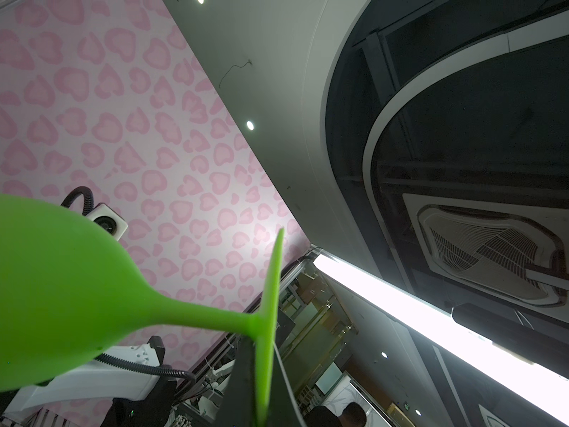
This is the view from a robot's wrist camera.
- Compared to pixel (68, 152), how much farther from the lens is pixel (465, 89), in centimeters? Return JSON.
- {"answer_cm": 105.8}
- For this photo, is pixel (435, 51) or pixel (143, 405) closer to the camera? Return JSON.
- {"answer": "pixel (143, 405)"}
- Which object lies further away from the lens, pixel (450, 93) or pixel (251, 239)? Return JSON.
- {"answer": "pixel (450, 93)"}
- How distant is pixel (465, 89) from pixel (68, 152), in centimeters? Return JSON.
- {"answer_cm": 202.0}
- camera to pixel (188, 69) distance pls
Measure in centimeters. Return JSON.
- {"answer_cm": 65.5}
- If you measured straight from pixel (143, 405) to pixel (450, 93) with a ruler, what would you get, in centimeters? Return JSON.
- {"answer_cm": 207.0}
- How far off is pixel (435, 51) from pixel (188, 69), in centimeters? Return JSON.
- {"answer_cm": 162.5}
